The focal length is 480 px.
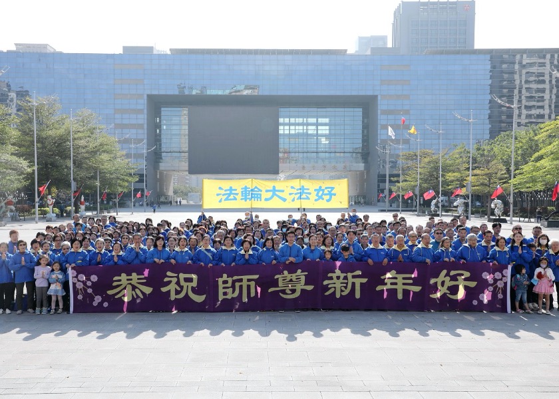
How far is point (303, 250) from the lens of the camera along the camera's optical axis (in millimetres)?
10352

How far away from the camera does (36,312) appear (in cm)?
970

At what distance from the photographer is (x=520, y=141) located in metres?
50.7

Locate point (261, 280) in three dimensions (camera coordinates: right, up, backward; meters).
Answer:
(-0.38, -1.66, -9.90)

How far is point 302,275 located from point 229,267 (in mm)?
1502

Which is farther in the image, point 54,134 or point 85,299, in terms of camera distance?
point 54,134

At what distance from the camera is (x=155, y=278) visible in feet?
32.1

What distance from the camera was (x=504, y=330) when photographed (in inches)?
339

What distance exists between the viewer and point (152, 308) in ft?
32.1

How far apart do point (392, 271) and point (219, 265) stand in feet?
11.7

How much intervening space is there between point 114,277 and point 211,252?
6.61 feet

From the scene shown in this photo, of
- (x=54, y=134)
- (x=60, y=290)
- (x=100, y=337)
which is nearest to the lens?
(x=100, y=337)

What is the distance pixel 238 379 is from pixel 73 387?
81.7 inches

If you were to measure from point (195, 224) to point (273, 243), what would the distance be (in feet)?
21.0

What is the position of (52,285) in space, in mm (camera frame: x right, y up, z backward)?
(-4503, -1713, -9555)

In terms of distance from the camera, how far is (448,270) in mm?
9883

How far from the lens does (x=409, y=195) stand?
56750 mm

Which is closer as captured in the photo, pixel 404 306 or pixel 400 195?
pixel 404 306

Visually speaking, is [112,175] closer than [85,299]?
No

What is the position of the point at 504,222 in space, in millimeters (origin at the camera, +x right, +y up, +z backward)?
(18931, -1929, -40406)

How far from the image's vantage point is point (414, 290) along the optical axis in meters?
9.91

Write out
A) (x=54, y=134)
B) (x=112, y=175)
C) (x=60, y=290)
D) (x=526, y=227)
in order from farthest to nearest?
(x=112, y=175)
(x=54, y=134)
(x=526, y=227)
(x=60, y=290)

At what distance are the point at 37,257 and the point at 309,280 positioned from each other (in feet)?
18.2
